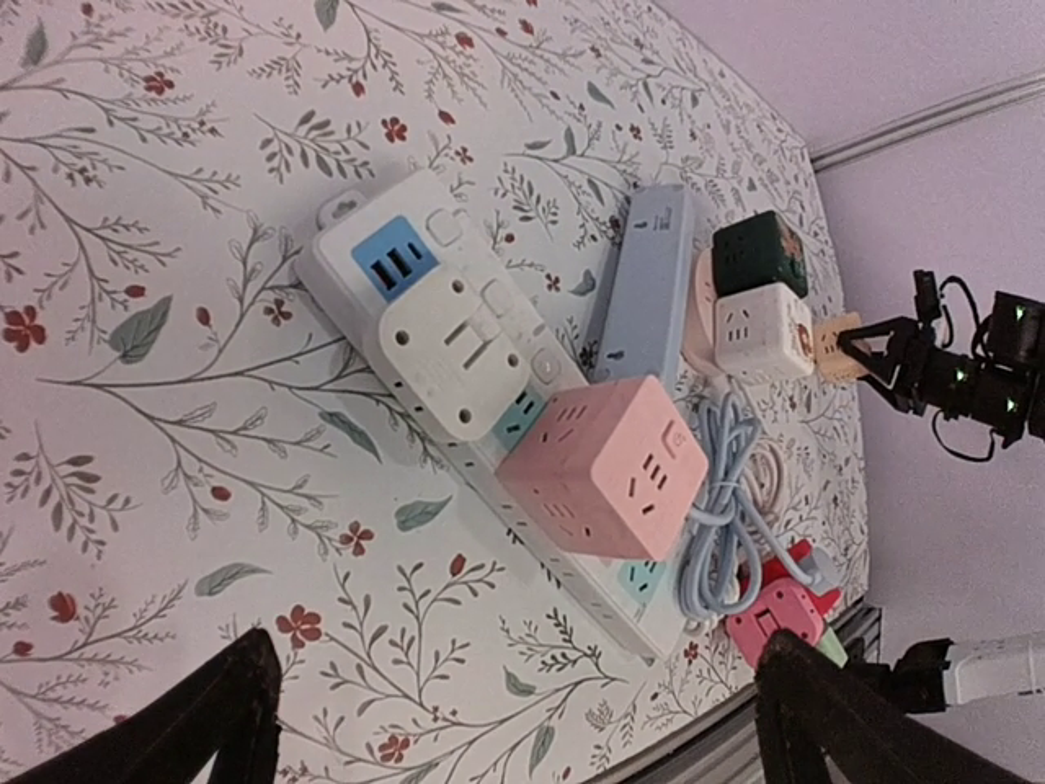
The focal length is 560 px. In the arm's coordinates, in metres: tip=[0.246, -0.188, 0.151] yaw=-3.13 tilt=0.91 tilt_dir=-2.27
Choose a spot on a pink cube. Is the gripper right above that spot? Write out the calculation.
Pink cube: at (608, 482)
Spot straight below the gripper: (282, 572)
Offset right in the image: about 0.094 m
Offset up in the image: about 0.039 m
Image right, in the arm's axes = (cos(yaw), sin(yaw)) = (cos(-3.13), sin(-3.13)) = (-1.000, -0.012)
Image up, in the arm's axes = (-sin(yaw), cos(yaw)) = (0.012, -1.000)
Move = offset right * image right + offset up * image up = 0.094 * (-1.000, -0.012) + 0.039 * (0.012, -1.000) = (-0.094, -0.040) m
Target = tip + move = (0.246, -0.188) + (-0.094, -0.040) = (0.152, -0.228) m
Length of the move = sqrt((-0.094)^2 + (-0.040)^2) = 0.102 m
Lined up (within 0.02 m)? 0.102 >= 0.02, so no
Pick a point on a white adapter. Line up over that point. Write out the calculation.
White adapter: at (458, 351)
Spot straight below the gripper: (282, 572)
Offset right in the image: about 0.054 m
Offset up in the image: about 0.091 m
Image right, in the arm's axes = (cos(yaw), sin(yaw)) = (cos(-3.13), sin(-3.13)) = (-1.000, -0.012)
Image up, in the arm's axes = (-sin(yaw), cos(yaw)) = (0.012, -1.000)
Move = offset right * image right + offset up * image up = 0.054 * (-1.000, -0.012) + 0.091 * (0.012, -1.000) = (-0.053, -0.092) m
Target = tip + move = (0.246, -0.188) + (-0.053, -0.092) = (0.193, -0.280) m
Length of the move = sqrt((-0.053)^2 + (-0.092)^2) = 0.106 m
Already lined up (within 0.02 m)? 0.106 >= 0.02, so no
